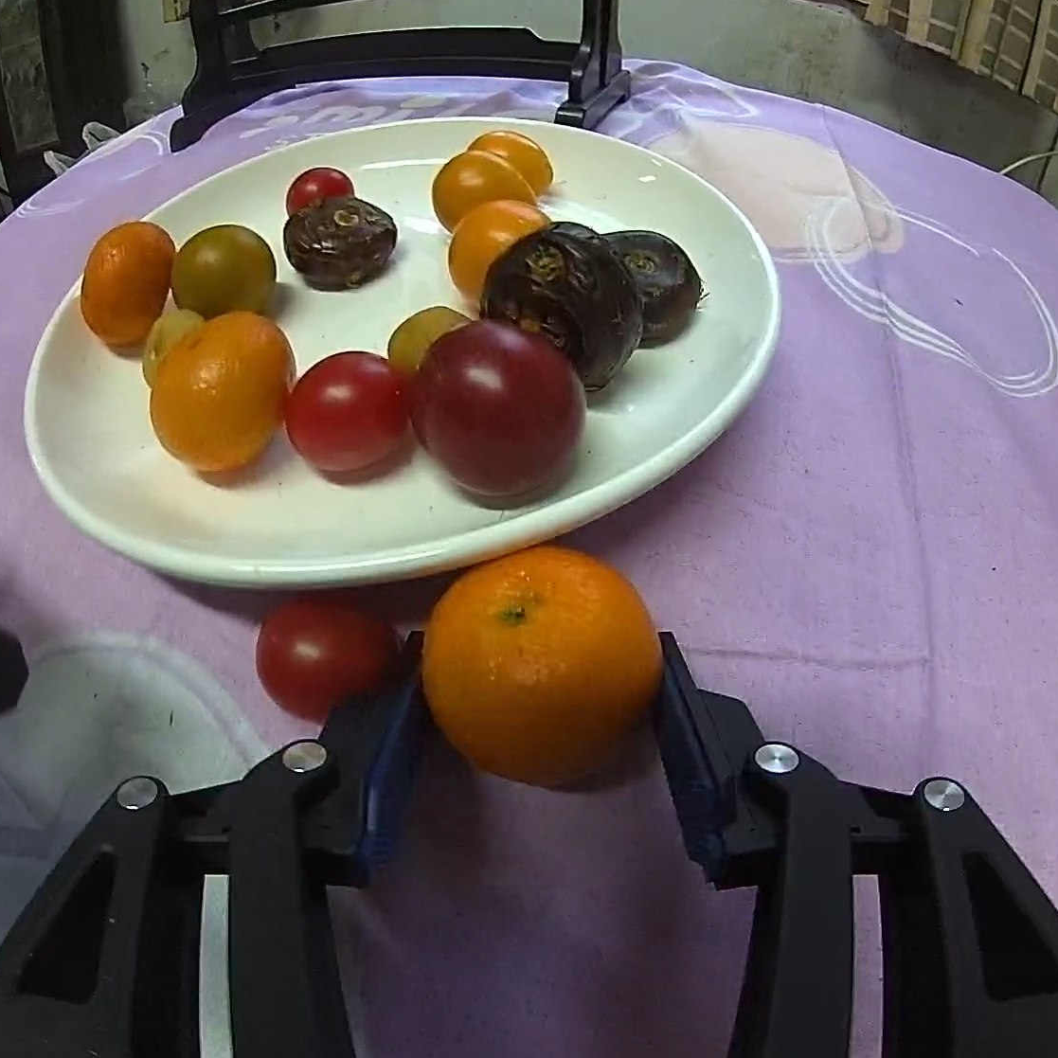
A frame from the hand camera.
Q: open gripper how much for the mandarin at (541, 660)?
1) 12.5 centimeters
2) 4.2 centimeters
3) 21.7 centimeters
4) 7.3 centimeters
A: 2)
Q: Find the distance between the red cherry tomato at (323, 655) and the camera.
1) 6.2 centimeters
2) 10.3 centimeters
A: 2)
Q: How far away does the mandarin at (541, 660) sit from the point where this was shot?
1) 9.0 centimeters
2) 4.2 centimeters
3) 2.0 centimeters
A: 1)
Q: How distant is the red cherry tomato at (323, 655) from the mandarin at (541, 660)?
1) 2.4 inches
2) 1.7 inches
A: 2)
